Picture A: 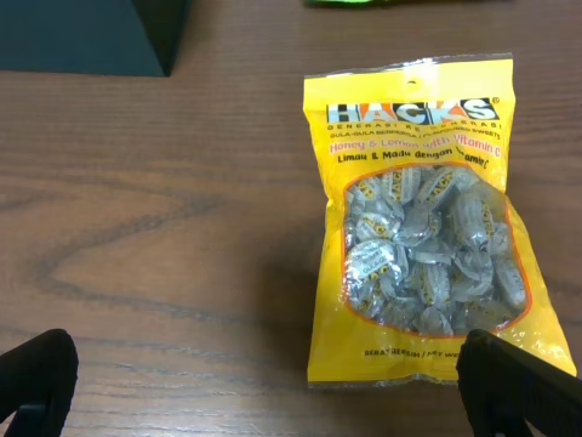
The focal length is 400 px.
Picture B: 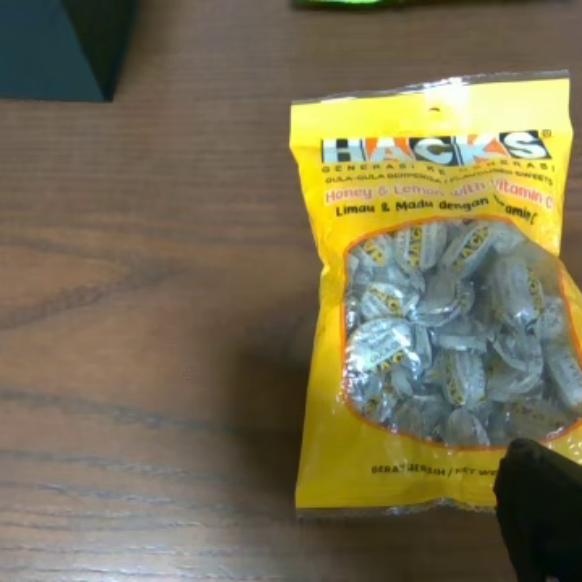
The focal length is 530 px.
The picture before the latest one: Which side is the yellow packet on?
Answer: right
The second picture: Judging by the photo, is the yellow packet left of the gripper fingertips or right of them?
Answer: right
